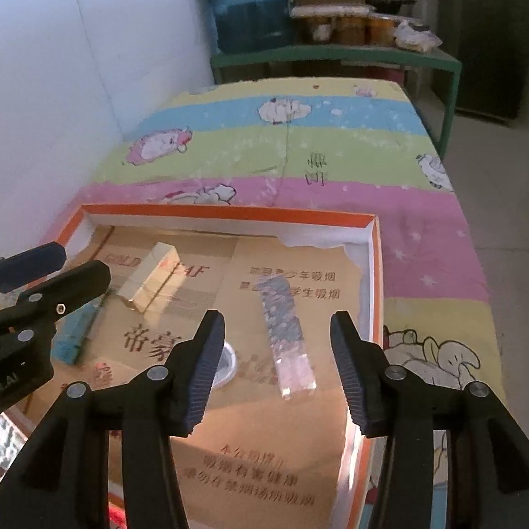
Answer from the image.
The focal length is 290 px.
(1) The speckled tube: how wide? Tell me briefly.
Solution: Probably around 2.0 centimeters.
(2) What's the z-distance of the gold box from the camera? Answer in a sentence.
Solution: The camera is 20.4 centimeters from the gold box.
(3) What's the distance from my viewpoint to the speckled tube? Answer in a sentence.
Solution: It's about 16.0 centimeters away.
